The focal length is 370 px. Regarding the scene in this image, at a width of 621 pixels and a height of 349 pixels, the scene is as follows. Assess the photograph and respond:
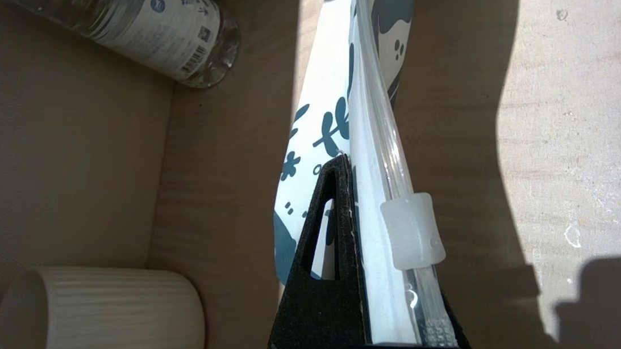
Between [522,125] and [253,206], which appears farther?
[253,206]

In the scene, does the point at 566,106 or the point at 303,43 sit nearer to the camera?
the point at 566,106

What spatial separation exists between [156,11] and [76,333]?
19.9 cm

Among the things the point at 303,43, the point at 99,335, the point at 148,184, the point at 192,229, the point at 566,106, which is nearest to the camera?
the point at 566,106

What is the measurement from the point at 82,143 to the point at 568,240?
1.039 ft

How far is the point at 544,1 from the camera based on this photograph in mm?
167

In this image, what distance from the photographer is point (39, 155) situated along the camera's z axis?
0.861 ft

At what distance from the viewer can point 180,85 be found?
34.4cm

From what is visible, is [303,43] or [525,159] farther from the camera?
[303,43]

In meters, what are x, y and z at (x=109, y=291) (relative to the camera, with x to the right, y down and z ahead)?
(-0.118, 0.069, 0.216)

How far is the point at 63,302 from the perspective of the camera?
0.622 ft

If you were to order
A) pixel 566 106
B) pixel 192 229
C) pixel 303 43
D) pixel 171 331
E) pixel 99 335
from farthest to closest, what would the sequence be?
pixel 192 229 > pixel 303 43 > pixel 171 331 > pixel 99 335 > pixel 566 106

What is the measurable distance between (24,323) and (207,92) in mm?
205

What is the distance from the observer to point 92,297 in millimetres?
204

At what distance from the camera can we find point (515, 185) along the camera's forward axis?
15.5cm

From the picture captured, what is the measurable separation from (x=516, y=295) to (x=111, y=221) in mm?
287

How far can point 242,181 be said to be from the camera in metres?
0.26

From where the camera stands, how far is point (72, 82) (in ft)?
0.93

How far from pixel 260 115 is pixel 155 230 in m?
0.14

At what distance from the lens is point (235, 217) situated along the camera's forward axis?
0.26 m

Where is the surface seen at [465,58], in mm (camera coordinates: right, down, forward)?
(77, -58, 183)

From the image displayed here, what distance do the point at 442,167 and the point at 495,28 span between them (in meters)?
0.07

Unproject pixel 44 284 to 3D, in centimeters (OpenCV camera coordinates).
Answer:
(-13.8, 5.7, 19.0)
